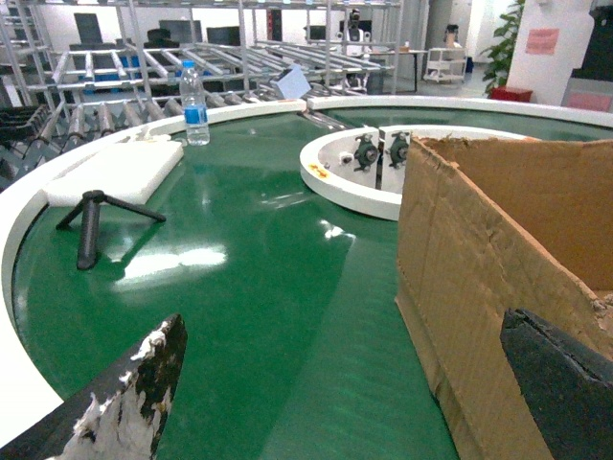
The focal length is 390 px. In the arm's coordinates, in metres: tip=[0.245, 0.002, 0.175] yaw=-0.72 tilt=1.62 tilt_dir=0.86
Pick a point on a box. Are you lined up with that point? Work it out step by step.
Box: pixel (459, 249)
Going straight down, the gripper lands: below the image
Offset right in the image ≈ 0.092 m
Offset up in the image ≈ 0.161 m
Image right, in the arm's axes = (cos(yaw), sin(yaw)) = (cos(-0.72), sin(-0.72)) = (0.752, -0.659)
Image up, in the arm's axes = (-sin(yaw), cos(yaw)) = (0.659, 0.752)
Move = offset right × image right + offset up × image up = 0.092 × (0.752, -0.659) + 0.161 × (0.659, 0.752) = (0.175, 0.060) m
Goal = tip + move = (0.245, 0.002) + (0.175, 0.060) = (0.420, 0.062) m
Distance to move = √(0.175² + 0.060²) = 0.185 m
Lined up (within 0.02 m)? 0.185 ≥ 0.02, so no
